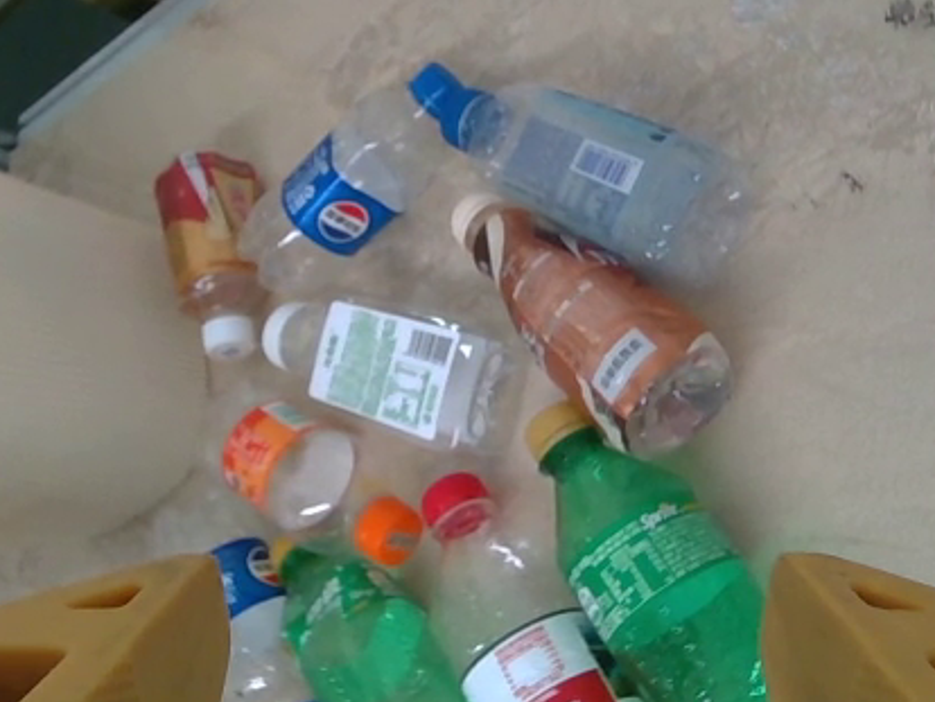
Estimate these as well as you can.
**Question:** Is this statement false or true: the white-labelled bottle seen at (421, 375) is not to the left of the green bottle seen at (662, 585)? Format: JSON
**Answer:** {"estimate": "false"}

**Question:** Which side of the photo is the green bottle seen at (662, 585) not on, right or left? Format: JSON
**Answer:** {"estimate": "left"}

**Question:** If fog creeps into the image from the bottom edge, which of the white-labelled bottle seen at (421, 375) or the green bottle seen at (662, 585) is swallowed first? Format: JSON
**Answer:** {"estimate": "the green bottle"}

